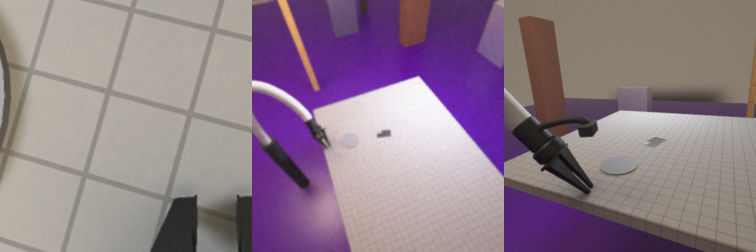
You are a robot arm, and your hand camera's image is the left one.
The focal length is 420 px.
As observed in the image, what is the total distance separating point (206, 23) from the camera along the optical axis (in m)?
0.14

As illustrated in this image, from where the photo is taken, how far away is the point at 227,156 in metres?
0.13

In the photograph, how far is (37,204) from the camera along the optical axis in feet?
0.50

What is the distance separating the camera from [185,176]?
0.14 metres

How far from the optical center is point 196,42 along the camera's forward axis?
0.457 feet
